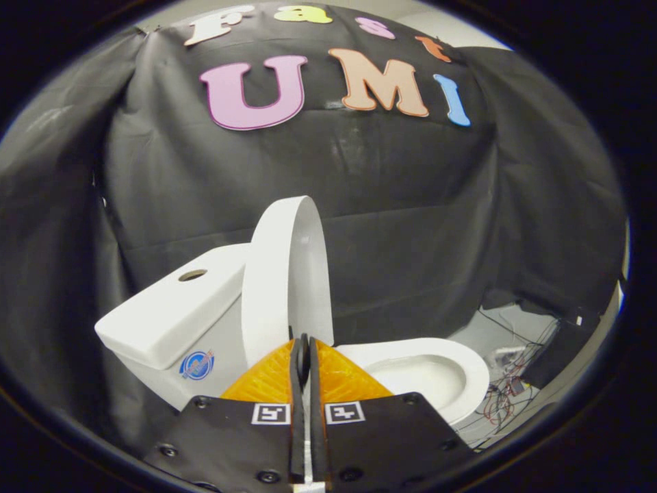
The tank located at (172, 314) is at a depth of 6.8 in.
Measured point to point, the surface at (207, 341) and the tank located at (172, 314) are 2.2 in apart.
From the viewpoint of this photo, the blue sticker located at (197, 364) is 6.8 in away.
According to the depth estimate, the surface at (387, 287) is 29.8 in from the camera.
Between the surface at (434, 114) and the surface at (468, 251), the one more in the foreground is the surface at (434, 114).
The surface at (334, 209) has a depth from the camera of 25.1 in.
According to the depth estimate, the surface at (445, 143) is 26.1 in from the camera.
